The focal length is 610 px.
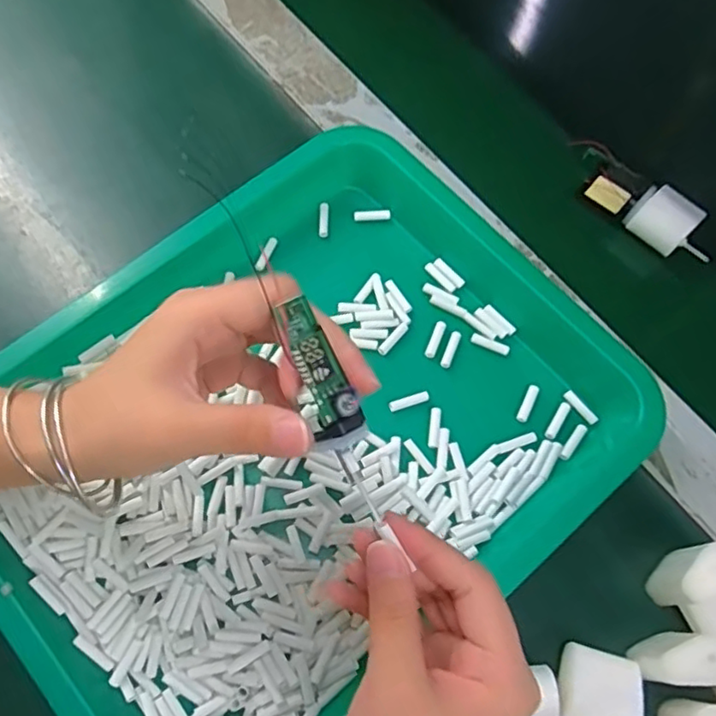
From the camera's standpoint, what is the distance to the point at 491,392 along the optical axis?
35.3 cm

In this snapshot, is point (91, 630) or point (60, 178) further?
point (60, 178)

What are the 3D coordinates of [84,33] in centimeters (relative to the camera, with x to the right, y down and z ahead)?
(-19.9, -23.3, 44.9)

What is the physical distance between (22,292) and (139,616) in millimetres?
208

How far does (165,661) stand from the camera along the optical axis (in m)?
0.277

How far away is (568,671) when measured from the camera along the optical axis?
0.290 metres

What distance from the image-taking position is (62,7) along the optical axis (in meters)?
0.453

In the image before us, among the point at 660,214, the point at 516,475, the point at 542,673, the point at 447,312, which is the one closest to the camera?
the point at 542,673

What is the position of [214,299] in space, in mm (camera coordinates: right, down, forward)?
(-51, -20, 215)

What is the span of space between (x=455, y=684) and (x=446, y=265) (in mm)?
247

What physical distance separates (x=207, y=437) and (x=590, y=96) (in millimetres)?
1086

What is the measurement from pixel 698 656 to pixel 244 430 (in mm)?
242

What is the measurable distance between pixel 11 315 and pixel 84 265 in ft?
0.172

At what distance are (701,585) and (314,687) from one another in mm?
192

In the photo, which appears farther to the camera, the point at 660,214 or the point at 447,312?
the point at 660,214

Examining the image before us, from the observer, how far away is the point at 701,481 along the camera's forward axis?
35.0cm

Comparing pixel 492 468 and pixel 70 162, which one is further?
pixel 70 162

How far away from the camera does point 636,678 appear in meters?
0.287

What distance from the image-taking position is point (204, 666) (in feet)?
0.895

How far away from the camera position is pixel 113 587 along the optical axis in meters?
0.288

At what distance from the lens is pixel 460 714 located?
0.200 meters

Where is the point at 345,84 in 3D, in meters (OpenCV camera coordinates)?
(-0.010, -0.191, 0.447)

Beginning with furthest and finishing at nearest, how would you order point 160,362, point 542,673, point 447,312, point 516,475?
point 447,312 → point 516,475 → point 542,673 → point 160,362
